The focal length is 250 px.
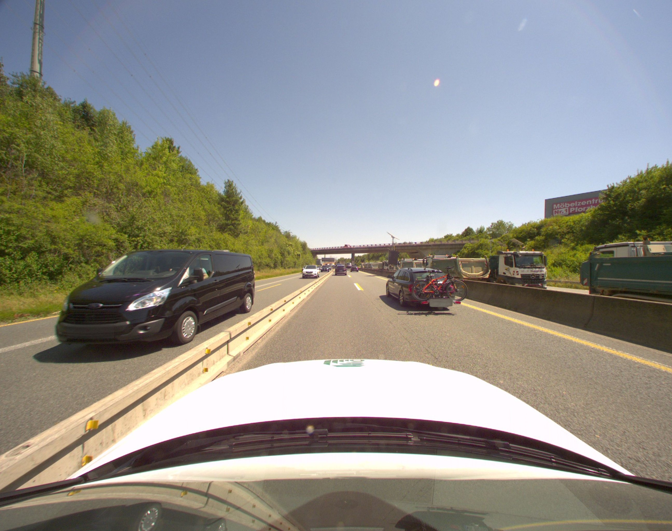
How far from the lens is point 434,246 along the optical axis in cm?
7980

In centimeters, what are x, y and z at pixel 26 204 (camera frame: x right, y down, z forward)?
(-1353, -255, 1084)

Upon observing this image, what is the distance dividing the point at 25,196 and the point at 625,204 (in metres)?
56.3

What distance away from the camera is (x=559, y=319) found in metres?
6.71

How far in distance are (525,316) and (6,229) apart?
18.9 m

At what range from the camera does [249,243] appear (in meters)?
37.9

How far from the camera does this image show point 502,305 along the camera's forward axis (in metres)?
9.08

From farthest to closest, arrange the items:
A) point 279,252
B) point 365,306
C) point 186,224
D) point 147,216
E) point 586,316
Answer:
point 279,252, point 186,224, point 147,216, point 365,306, point 586,316

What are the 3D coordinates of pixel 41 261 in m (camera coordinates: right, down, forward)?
(-13.06, -0.10, 10.98)

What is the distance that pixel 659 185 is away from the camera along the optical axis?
99.7 ft

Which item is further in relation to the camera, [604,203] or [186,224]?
[604,203]

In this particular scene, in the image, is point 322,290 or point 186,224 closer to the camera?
point 322,290

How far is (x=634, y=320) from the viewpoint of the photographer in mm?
5152

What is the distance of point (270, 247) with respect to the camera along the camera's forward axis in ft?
152

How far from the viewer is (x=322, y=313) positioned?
25.9 feet

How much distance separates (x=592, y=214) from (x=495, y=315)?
149 feet

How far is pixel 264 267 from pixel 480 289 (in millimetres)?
38070

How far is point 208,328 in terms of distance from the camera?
5824mm

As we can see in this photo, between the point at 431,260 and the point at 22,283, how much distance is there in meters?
27.6

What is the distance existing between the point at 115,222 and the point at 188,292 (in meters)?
14.6

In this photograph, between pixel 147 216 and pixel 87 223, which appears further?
pixel 147 216

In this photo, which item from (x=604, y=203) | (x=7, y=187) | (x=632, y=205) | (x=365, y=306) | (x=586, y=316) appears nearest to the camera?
(x=586, y=316)

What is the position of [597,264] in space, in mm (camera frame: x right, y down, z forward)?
(9811, 11, 9600)
